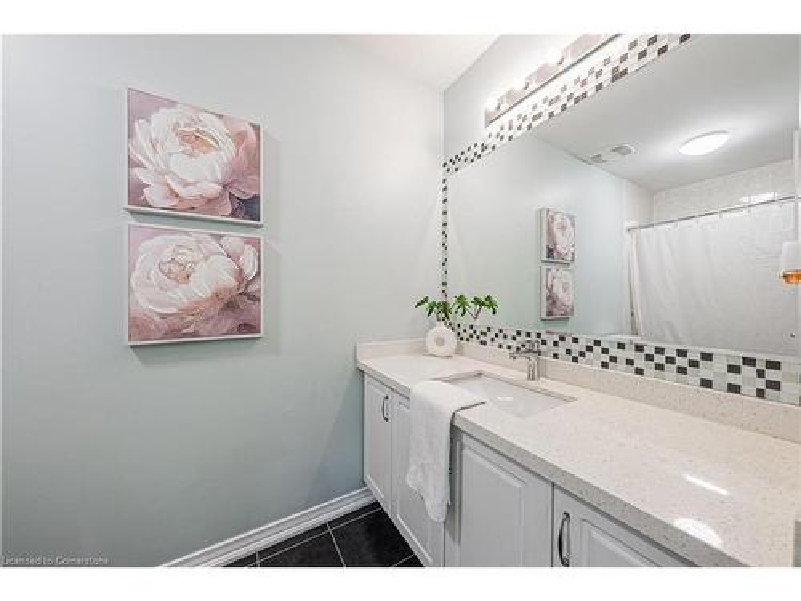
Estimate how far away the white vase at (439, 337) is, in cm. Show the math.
Endpoints: (441, 322), (441, 357)
Real span ≈ 19.7 cm
Apparent span = 357 - 322 = 35 px
Focal length ≈ 290 px
Depth = focal length * real span / apparent span = 290 * 19.7 / 35 = 163.2 cm
